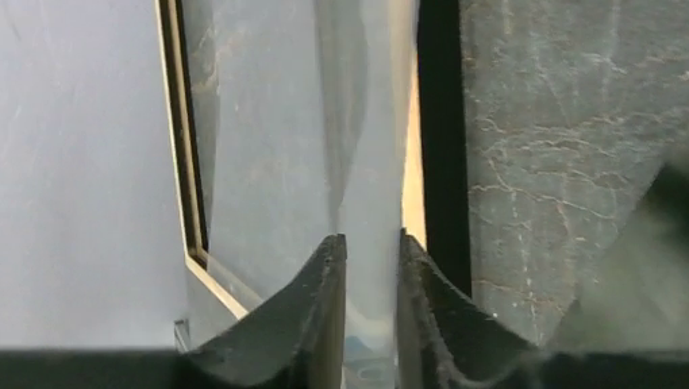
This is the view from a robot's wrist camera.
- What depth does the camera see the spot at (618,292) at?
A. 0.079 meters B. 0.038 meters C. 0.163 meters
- C
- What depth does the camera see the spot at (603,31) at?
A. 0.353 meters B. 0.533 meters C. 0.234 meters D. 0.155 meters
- D
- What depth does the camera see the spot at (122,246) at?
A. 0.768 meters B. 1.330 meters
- A
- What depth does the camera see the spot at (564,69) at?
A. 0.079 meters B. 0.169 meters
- B
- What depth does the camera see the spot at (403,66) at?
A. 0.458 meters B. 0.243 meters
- B
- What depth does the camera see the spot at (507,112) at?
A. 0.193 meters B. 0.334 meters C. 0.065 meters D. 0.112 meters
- A
